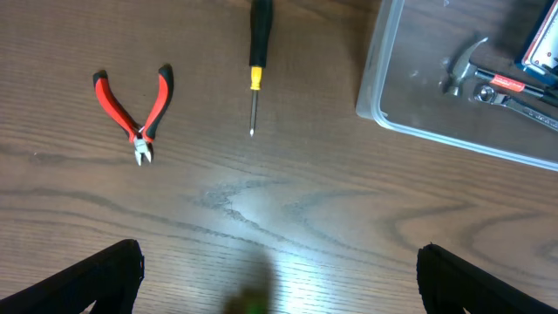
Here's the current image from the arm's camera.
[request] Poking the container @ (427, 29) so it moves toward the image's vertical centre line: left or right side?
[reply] Right.
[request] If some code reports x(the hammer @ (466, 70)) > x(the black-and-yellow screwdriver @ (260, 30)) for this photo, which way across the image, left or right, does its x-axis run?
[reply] Right.
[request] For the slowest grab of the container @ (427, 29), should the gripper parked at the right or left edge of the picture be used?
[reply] Left.
